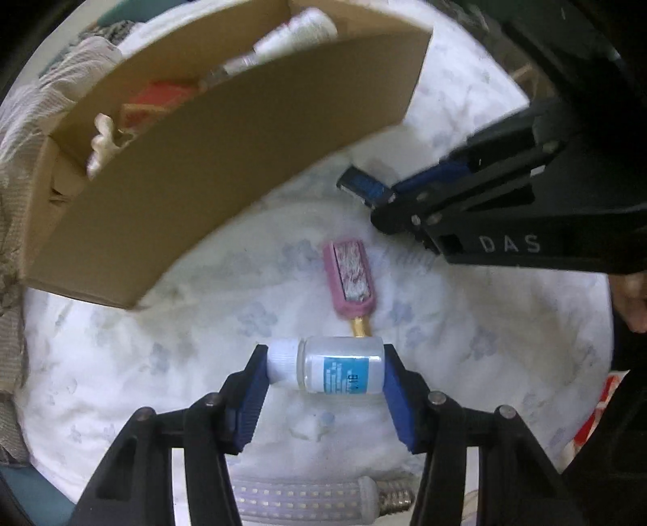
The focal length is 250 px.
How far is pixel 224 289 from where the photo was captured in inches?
5.79

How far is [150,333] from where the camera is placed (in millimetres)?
140

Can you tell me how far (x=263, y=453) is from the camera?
0.12 metres

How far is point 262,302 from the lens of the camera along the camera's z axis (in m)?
0.14

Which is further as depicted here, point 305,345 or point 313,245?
point 313,245

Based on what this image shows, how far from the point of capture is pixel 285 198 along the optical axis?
159 millimetres

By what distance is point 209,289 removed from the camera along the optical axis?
0.15 metres

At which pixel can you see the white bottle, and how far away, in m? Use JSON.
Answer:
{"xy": [327, 370], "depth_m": 0.105}

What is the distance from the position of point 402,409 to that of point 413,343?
0.225 ft

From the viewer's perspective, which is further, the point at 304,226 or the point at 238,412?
the point at 304,226

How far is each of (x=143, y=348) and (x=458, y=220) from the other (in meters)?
0.20

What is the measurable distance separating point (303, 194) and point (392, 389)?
13.0cm

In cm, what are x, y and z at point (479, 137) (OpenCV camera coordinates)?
(8.6, -8.1, 10.1)

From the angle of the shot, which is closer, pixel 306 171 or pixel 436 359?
pixel 436 359

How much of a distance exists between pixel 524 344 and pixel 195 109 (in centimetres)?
23.6

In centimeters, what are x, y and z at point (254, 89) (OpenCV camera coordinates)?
(-3.1, -8.4, 8.1)

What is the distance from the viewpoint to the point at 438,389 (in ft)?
0.43

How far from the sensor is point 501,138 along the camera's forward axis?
86mm
